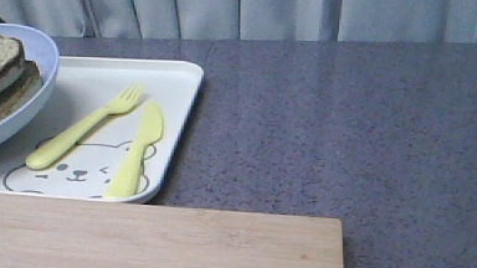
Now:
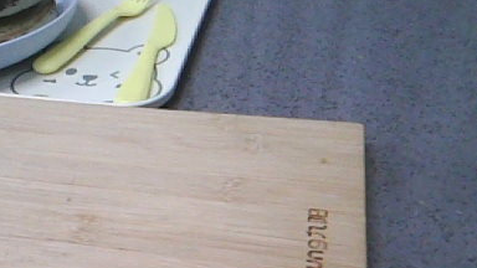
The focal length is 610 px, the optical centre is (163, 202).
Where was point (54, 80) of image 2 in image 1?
[45, 175]
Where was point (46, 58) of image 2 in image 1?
[38, 154]
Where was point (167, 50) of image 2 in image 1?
[154, 146]
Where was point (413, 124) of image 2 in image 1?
[389, 218]
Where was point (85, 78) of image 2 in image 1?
[75, 174]
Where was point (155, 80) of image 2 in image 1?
[143, 175]
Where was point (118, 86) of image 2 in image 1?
[107, 181]
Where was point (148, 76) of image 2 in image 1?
[136, 171]
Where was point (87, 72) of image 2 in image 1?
[77, 168]
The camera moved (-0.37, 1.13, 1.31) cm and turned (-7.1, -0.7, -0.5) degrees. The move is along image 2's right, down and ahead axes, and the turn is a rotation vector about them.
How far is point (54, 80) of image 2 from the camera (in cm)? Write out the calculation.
Same point in image 1: (45, 175)
Lens distortion: small
Without the rotation = (45, 175) rotated by (7.1, 0.7, 0.5) degrees = (52, 98)
Parallax in y = 98 - 80 = 18 px
Pixels from centre = 98 - 202 = -104 px
Depth = (focal length * move down - pixels from centre * move ahead) / parallax = (610 * 1.13 - (-104) * 1.31) / 18 = (689.3 - (-136.24)) / 18 = 825.54 / 18 = 45.9 cm
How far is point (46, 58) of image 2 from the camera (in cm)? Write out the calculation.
Same point in image 1: (38, 154)
Lens distortion: small
Without the rotation = (38, 154) rotated by (7.1, 0.7, 0.5) degrees = (44, 76)
Parallax in y = 76 - 58 = 18 px
Pixels from centre = 76 - 202 = -126 px
Depth = (focal length * move down - pixels from centre * move ahead) / parallax = (610 * 1.13 - (-126) * 1.31) / 18 = (689.3 - (-165.06)) / 18 = 854.36 / 18 = 47.5 cm
